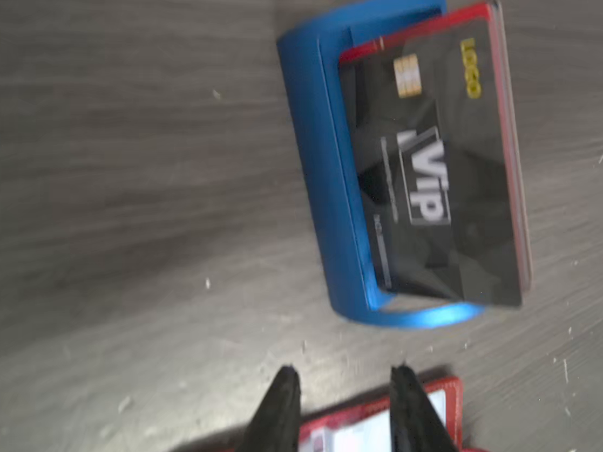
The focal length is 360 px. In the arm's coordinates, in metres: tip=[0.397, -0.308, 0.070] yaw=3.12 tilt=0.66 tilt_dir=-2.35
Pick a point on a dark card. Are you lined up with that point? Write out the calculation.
Dark card: at (439, 166)
Where the gripper would land if it went straight down: (268, 325)
Gap right in the image ≈ 0.043 m
Gap up in the image ≈ 0.057 m
Image right, in the arm's axes = (cos(yaw), sin(yaw)) = (cos(3.12), sin(3.12)) = (-1.000, 0.022)
Image up, in the arm's axes = (-sin(yaw), cos(yaw)) = (-0.022, -1.000)
Move = gap right · image right + gap up · image up = 0.043 · (-1.000, 0.022) + 0.057 · (-0.022, -1.000) = (-0.044, -0.056) m
Target = tip + move = (0.397, -0.308) + (-0.044, -0.056) = (0.353, -0.364) m
Length of the move = √((-0.044)² + (-0.056)²) = 0.071 m
Lined up (within 0.02 m)? 0.071 ≥ 0.02, so no
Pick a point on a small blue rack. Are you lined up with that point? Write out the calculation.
Small blue rack: at (316, 155)
Where the gripper would land if it went straight down: (268, 325)
Gap right in the image ≈ 0.015 m
Gap up in the image ≈ 0.062 m
Image right, in the arm's axes = (cos(yaw), sin(yaw)) = (cos(3.12), sin(3.12)) = (-1.000, 0.022)
Image up, in the arm's axes = (-sin(yaw), cos(yaw)) = (-0.022, -1.000)
Move = gap right · image right + gap up · image up = 0.015 · (-1.000, 0.022) + 0.062 · (-0.022, -1.000) = (-0.016, -0.062) m
Target = tip + move = (0.397, -0.308) + (-0.016, -0.062) = (0.381, -0.370) m
Length of the move = √((-0.016)² + (-0.062)²) = 0.064 m
Lined up (within 0.02 m)? 0.064 ≥ 0.02, so no
